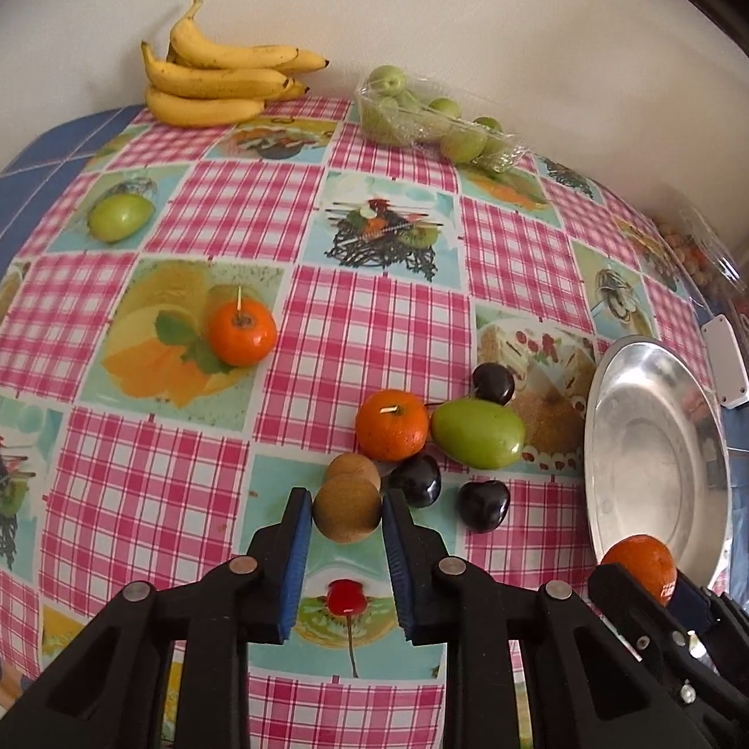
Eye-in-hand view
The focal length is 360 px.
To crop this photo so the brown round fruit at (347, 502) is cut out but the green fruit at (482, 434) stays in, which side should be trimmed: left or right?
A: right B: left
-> B
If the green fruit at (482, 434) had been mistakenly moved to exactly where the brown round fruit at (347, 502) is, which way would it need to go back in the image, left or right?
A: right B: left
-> A
